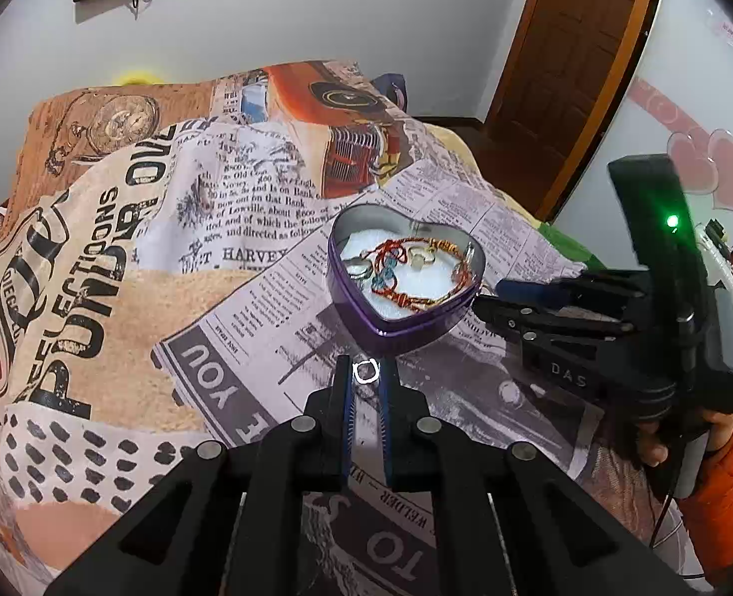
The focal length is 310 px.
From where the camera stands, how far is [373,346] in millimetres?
162

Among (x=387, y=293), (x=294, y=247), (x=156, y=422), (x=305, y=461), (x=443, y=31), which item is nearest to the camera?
(x=305, y=461)

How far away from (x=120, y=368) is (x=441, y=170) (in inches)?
13.01

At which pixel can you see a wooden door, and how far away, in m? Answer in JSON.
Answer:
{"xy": [567, 66], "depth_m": 1.050}

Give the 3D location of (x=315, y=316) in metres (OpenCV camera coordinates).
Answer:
(-0.030, 0.011, 0.181)

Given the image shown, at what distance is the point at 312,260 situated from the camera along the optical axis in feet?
0.69

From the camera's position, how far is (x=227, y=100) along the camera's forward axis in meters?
0.48

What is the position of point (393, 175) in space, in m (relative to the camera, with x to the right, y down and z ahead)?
(0.026, -0.117, 0.278)

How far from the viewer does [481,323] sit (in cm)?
18.6

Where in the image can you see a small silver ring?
(366, 371)

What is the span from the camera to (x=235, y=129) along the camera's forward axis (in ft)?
0.81

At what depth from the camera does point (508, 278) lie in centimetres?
21.4

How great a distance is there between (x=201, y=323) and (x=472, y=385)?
0.16m

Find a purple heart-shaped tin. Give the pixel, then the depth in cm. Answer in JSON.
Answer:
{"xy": [363, 316], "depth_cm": 15.4}

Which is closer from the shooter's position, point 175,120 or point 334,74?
point 175,120

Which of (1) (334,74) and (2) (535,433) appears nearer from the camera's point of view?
(2) (535,433)

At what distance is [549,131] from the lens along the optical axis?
1380mm

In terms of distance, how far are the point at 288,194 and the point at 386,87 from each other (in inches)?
49.14

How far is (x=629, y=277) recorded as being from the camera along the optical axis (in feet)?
0.50

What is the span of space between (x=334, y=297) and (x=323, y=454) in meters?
0.12
